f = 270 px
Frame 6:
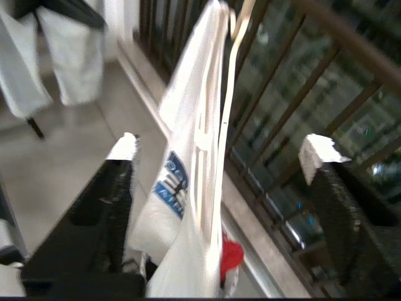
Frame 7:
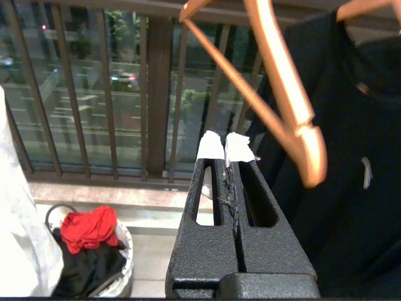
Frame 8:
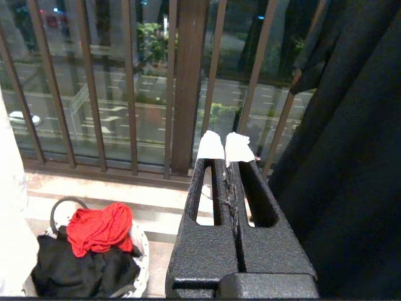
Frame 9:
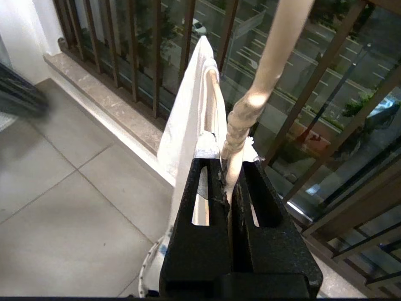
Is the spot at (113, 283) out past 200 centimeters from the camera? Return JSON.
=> {"result": false}
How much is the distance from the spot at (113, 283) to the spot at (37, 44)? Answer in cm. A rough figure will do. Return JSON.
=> {"result_cm": 122}
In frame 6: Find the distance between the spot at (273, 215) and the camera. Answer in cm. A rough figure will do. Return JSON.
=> {"result_cm": 113}
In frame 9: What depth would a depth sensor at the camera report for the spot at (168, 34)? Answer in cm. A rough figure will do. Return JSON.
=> {"result_cm": 89}
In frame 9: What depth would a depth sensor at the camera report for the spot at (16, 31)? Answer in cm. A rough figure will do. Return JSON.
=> {"result_cm": 128}
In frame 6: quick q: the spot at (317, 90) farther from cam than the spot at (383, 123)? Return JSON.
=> {"result": true}
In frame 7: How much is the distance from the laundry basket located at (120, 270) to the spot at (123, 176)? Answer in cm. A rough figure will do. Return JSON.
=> {"result_cm": 43}
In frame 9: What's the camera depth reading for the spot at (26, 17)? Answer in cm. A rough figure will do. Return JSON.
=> {"result_cm": 127}
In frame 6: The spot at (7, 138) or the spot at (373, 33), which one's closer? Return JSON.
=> {"result": "spot at (373, 33)"}
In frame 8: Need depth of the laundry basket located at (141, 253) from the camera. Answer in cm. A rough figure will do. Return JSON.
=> {"result_cm": 94}
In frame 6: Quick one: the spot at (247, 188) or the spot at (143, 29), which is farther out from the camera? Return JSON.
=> {"result": "spot at (143, 29)"}
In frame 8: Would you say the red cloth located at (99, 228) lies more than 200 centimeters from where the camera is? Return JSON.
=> {"result": false}
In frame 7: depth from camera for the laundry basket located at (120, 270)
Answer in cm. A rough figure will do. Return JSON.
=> {"result_cm": 102}
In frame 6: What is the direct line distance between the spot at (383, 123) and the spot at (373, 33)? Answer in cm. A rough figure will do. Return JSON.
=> {"result_cm": 20}
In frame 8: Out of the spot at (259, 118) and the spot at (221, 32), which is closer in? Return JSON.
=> {"result": "spot at (221, 32)"}
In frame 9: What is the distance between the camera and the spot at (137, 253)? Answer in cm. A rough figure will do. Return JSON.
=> {"result_cm": 119}
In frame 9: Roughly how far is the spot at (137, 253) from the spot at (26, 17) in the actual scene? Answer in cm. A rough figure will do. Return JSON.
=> {"result_cm": 121}
